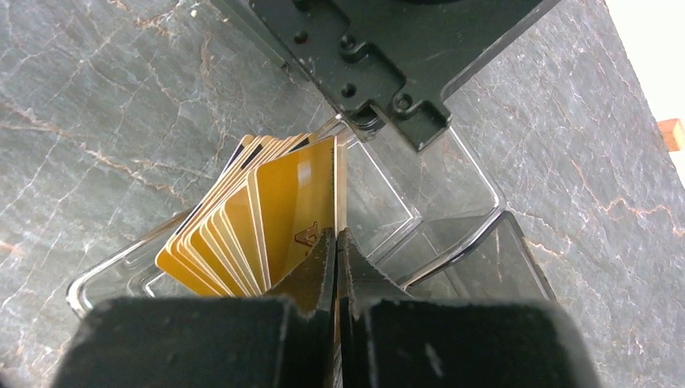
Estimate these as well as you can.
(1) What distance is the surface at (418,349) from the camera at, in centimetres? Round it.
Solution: About 3 cm.
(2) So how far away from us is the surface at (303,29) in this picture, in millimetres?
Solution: It's about 91 mm away.
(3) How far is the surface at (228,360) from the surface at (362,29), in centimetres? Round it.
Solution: roughly 8 cm
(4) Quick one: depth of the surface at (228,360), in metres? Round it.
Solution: I'd say 0.03 m.
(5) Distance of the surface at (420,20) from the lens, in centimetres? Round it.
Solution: Depth: 8 cm.
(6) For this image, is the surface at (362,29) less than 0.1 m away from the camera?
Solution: yes
